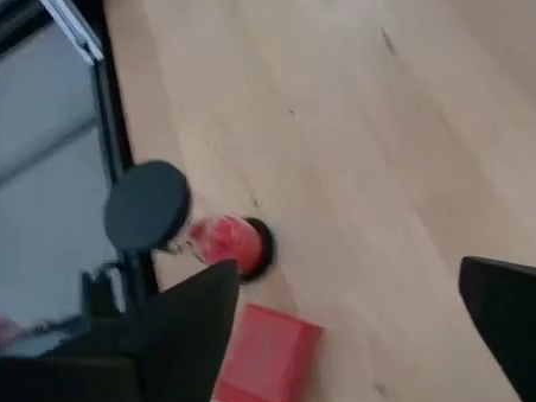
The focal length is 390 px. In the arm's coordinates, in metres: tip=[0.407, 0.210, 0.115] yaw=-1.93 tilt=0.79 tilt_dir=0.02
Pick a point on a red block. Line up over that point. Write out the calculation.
Red block: pixel (269, 352)
Where the gripper would land: (413, 317)
Error right in the image: about -0.075 m
Error up in the image: about -0.020 m
Image right, in the arm's axes = (cos(yaw), sin(yaw)) = (cos(-1.93), sin(-1.93)) = (-0.352, -0.936)
Image up, in the arm's axes = (-sin(yaw), cos(yaw)) = (0.936, -0.352)
Move = error right * image right + error up * image up = -0.075 * (-0.352, -0.936) + (-0.020) * (0.936, -0.352) = (0.008, 0.077) m
Target = tip + move = (0.407, 0.210) + (0.008, 0.077) = (0.415, 0.287) m
Distance to move = sqrt(0.008^2 + 0.077^2) = 0.077 m
Lined up before the move (within 0.02 m)? 0.077 >= 0.02, so no
